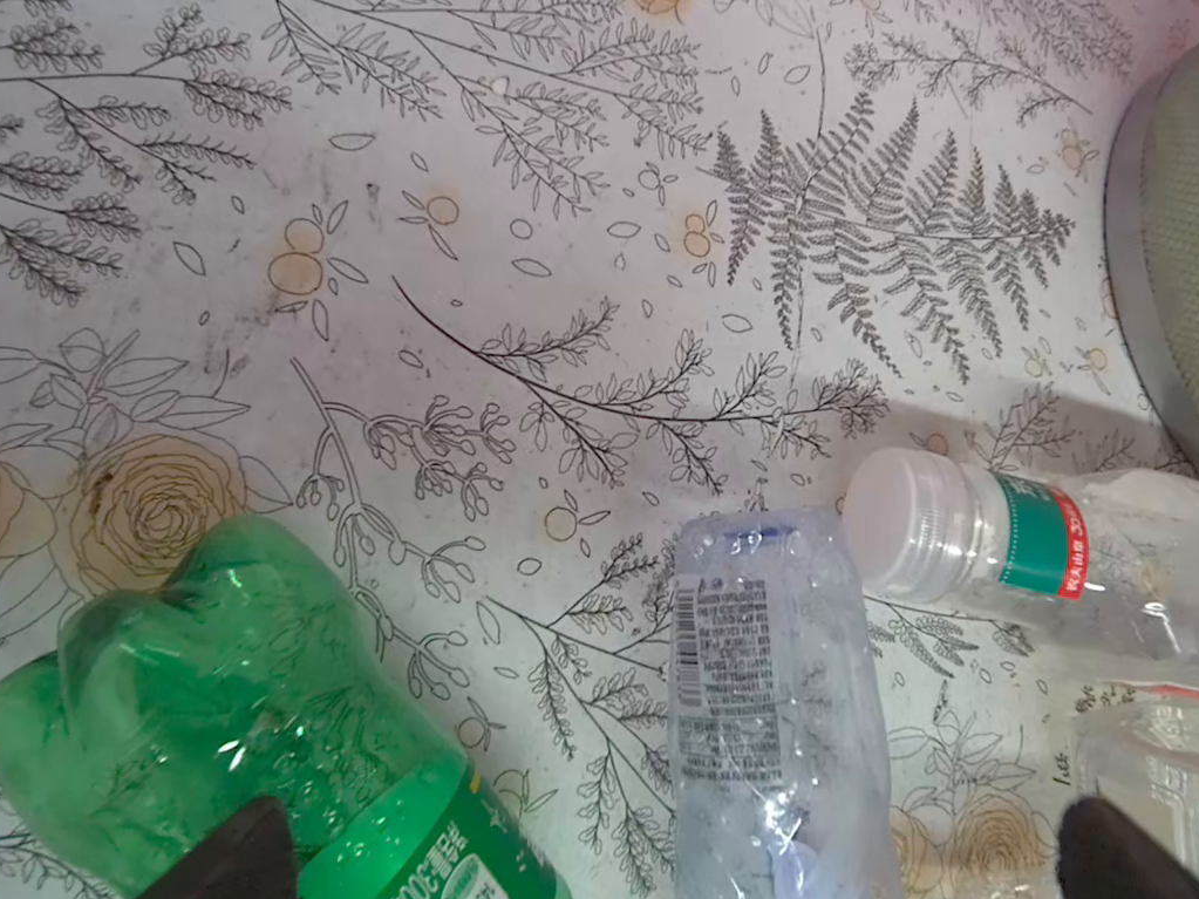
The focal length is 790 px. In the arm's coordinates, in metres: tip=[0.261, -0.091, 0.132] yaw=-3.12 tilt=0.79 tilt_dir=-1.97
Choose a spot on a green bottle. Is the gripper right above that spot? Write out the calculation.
Green bottle: pixel (271, 748)
Where the gripper would land: (511, 699)
Error right in the picture ~ -0.051 m
Error up in the picture ~ 0.000 m
Picture right, in the arm's axes = (cos(yaw), sin(yaw)) = (cos(-3.12), sin(-3.12)) = (-1.000, -0.022)
Picture up, in the arm's axes = (-sin(yaw), cos(yaw)) = (0.022, -1.000)
Move = error right * picture right + error up * picture up = -0.051 * (-1.000, -0.022) + 0.000 * (0.022, -1.000) = (0.051, 0.001) m
New position = tip + move = (0.261, -0.091) + (0.051, 0.001) = (0.312, -0.090) m
Distance to move = sqrt(0.051**2 + 0.001**2) = 0.051 m
Lined up (within 0.02 m)? 0.051 >= 0.02, so no
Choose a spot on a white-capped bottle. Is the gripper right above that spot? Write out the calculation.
White-capped bottle: pixel (1111, 556)
Where the gripper would land: (511, 699)
Error right in the picture ~ 0.158 m
Error up in the picture ~ 0.033 m
Picture right, in the arm's axes = (cos(yaw), sin(yaw)) = (cos(-3.12), sin(-3.12)) = (-1.000, -0.022)
Picture up, in the arm's axes = (-sin(yaw), cos(yaw)) = (0.022, -1.000)
Move = error right * picture right + error up * picture up = 0.158 * (-1.000, -0.022) + 0.033 * (0.022, -1.000) = (-0.157, -0.036) m
New position = tip + move = (0.261, -0.091) + (-0.157, -0.036) = (0.104, -0.127) m
Distance to move = sqrt((-0.157)**2 + (-0.036)**2) = 0.161 m
Lined up (within 0.02 m)? 0.161 >= 0.02, so no
